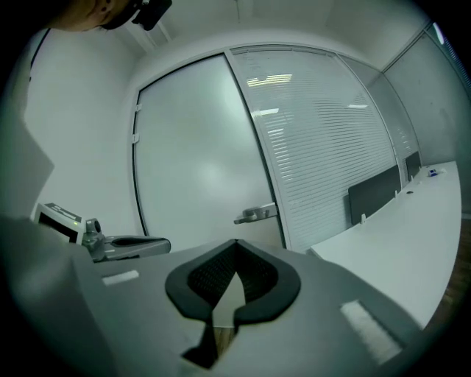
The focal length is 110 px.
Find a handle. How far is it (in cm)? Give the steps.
Pixel: (257, 215)
Opposite edges: (235, 219), (276, 209)
Size in pixels = √((276 - 235)² + (219 - 209)²) = 42 px
Real size ≈ 21.3 cm
Distance = focal length × real size / size in pixels = 110 × 21.3 / 42 = 55.8 cm
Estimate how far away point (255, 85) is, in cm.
56.9
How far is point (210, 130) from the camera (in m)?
0.591
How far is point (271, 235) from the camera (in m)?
0.545
